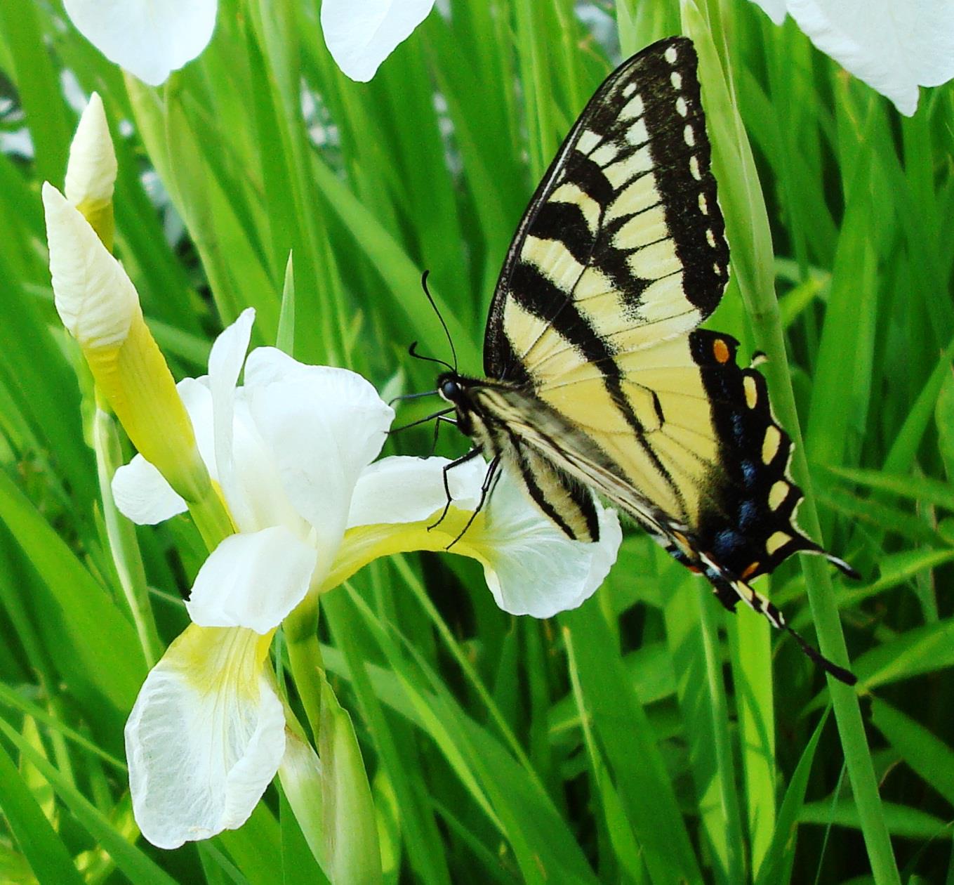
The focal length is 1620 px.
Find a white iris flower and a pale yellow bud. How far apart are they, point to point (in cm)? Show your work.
White iris flower: pixel (297, 555), depth ≈ 20.3 cm
Pale yellow bud: pixel (120, 348), depth ≈ 20.1 cm
Difference across the image ≈ 3.4 cm
Depth difference = 20.3 − 20.1 = 0.2 cm
Distance = √(difference across the image² + depth difference²) = √(3.4² + 0.2²) = 3.4 cm
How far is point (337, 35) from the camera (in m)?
0.199
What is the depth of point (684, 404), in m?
0.240
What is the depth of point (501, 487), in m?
0.237
